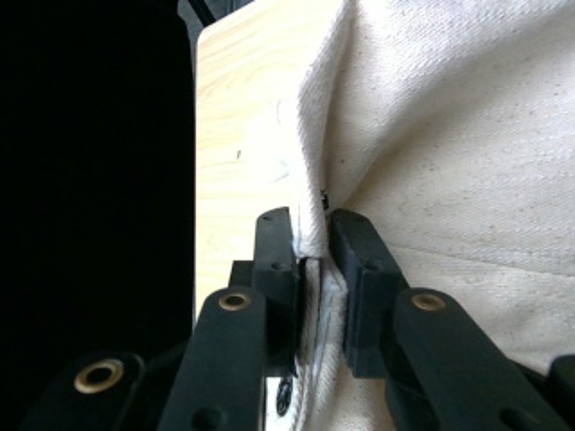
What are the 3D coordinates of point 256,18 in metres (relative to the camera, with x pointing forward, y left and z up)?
(0.546, 0.045, 0.277)

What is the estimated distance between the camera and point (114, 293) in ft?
2.920

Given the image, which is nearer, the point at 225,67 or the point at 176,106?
the point at 225,67

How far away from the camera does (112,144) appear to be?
942mm

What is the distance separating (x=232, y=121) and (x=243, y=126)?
0.027 meters

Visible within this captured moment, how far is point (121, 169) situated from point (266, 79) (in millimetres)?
567

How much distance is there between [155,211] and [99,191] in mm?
145

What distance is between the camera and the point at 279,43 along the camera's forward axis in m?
0.517

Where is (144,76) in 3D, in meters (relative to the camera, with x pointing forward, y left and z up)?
(1.057, 0.393, 0.382)

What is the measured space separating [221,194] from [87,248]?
44.3cm

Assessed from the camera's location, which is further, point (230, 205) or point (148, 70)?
point (148, 70)

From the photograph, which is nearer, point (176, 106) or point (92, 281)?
point (92, 281)

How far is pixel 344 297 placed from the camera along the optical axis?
85 millimetres

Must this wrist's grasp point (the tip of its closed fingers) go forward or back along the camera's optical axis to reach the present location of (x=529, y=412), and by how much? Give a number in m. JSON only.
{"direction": "back", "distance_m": 0.061}

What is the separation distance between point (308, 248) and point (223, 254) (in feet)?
1.741

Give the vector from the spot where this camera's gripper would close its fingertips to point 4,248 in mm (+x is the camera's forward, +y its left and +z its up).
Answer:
(631, 560, -59)

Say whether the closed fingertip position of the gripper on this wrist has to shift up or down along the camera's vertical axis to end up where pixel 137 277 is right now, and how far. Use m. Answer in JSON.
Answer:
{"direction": "down", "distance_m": 0.144}

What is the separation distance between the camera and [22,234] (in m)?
0.770

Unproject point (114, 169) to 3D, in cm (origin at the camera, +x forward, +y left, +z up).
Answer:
(93.5, 42.2, 11.1)

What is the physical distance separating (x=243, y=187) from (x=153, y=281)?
0.514 m

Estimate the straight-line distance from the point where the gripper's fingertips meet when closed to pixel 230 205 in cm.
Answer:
48.8

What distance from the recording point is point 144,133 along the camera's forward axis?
1.017m

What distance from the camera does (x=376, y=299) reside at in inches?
3.17

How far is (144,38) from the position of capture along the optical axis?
42.75 inches

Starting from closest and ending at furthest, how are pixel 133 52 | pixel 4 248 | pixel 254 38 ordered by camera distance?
pixel 254 38, pixel 4 248, pixel 133 52

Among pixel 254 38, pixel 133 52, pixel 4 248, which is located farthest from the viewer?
pixel 133 52

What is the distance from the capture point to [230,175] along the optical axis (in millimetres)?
590
